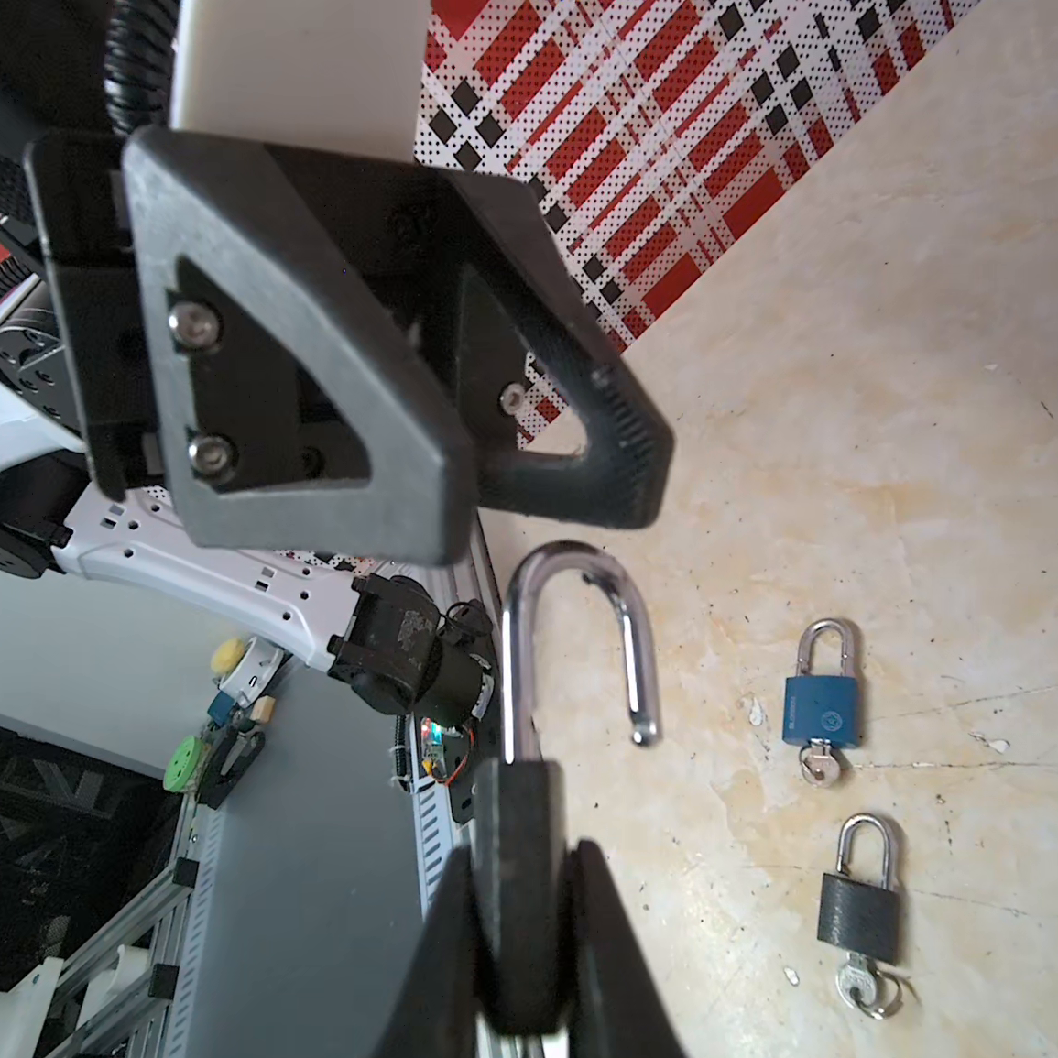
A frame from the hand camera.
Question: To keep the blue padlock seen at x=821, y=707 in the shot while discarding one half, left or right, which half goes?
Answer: left

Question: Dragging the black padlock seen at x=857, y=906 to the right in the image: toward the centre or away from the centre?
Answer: away from the centre

